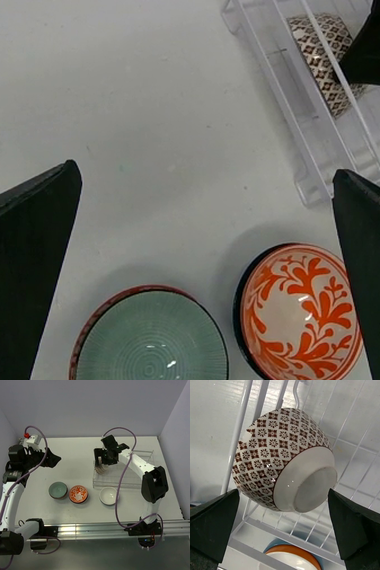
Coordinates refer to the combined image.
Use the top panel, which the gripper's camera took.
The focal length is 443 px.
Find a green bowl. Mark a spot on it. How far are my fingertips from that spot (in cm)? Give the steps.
Where the fingertips would meet: pixel (205, 177), depth: about 14.9 cm
Green bowl: pixel (151, 349), depth: about 34.5 cm
Ahead = object depth - fingertip depth = 34.5 - 14.9 = 19.6 cm
Right of the fingertips: about -5.0 cm
Down from the fingertips: about 16.0 cm
Distance = sqrt(ahead^2 + right^2 + down^2) = sqrt(19.6^2 + (-5.0)^2 + 16.0^2) = 25.8 cm
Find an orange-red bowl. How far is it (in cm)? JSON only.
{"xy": [301, 314], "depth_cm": 41.1}
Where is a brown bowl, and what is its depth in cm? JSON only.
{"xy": [323, 60], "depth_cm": 40.0}
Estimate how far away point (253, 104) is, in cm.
50.8
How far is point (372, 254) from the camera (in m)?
0.11
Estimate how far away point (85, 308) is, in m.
0.38
